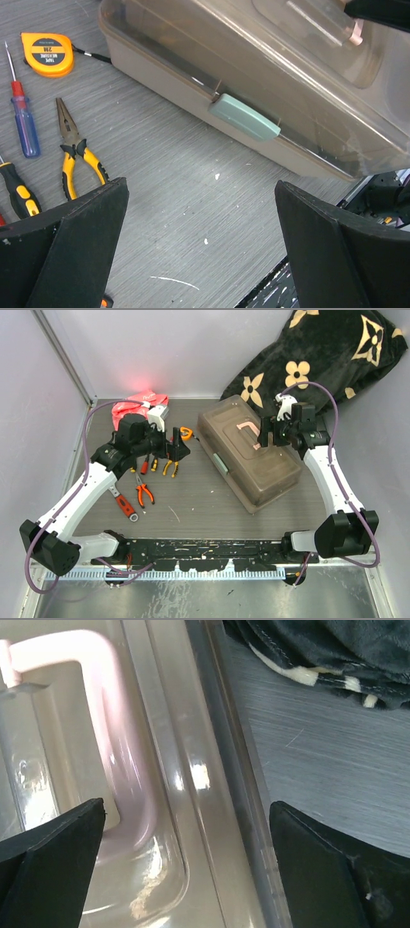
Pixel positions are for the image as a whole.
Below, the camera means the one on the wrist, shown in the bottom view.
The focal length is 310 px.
Operator: Please tell me the depth of the point at (310,754) as seen from the camera. A rough figure will do. Spell it out.
Robot: thirteen inches
Operator: What's the camera's distance to the handle at pixel (104,697)? A rough figure will do. Spell it out.
Robot: six inches
Operator: How far is the point at (380,789) from me, looking through this camera? A rough figure will do. Spell it out.
Robot: thirteen inches
Operator: How far is the point at (258,697) from where the picture was taken? A rough figure will do. Spell it out.
Robot: thirteen inches
Operator: What depth would a depth sensor at the camera report for the point at (296,703)? A rough figure will do. Spell it out.
Robot: thirteen inches
Operator: Camera distance of the point at (40,883)? A rough figure will do. Spell it out.
Robot: three inches
Operator: depth from camera for the point at (344,747)
A rough figure will do. Spell it out.
Robot: thirteen inches
Operator: Find the real distance, not the image one, between the handle at pixel (104,697) and the point at (40,883). A rough figure will do. Spell it out.
Robot: three inches
